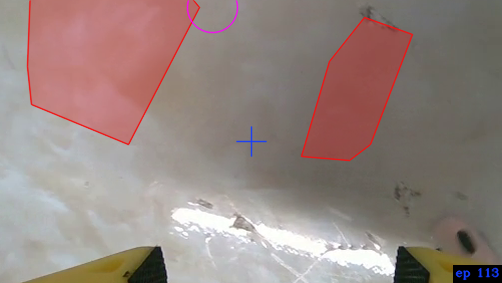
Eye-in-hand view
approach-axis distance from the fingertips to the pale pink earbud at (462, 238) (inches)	0.9
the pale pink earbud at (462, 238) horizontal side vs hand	right
